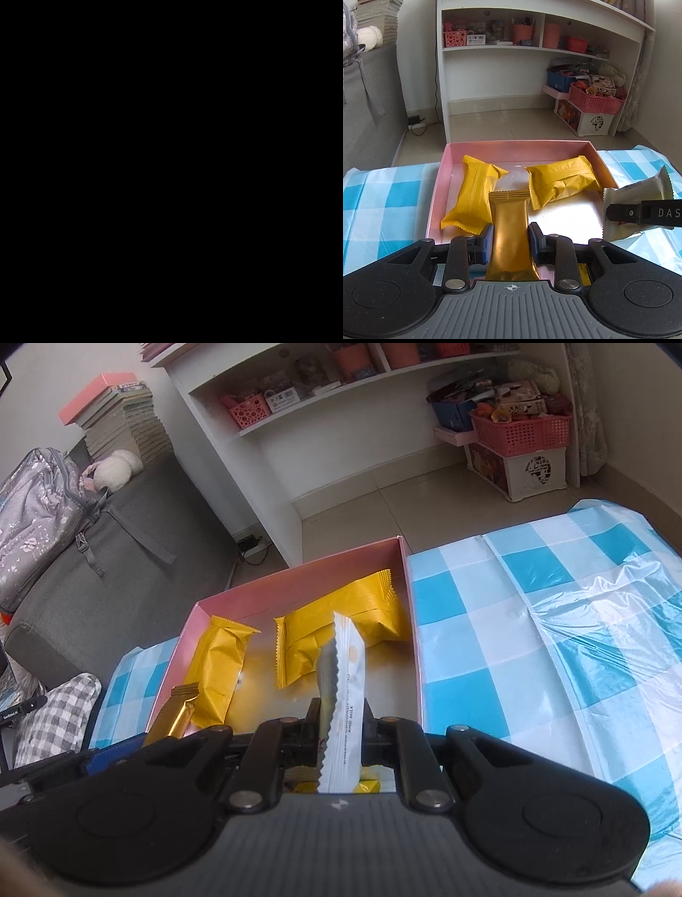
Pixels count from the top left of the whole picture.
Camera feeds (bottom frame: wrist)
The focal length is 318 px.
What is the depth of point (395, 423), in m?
0.936
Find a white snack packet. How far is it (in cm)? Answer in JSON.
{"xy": [345, 705], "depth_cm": 9.6}
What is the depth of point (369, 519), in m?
1.003
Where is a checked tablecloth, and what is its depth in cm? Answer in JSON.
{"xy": [533, 616], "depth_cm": 21.5}
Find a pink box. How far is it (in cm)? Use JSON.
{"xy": [298, 575], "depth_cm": 30.8}
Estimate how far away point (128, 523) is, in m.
0.580
